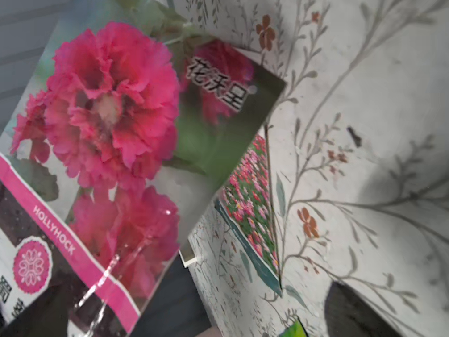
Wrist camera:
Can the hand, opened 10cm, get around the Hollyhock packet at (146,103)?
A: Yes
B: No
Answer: B
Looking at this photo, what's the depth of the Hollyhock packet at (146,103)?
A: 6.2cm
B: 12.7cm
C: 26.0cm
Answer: B
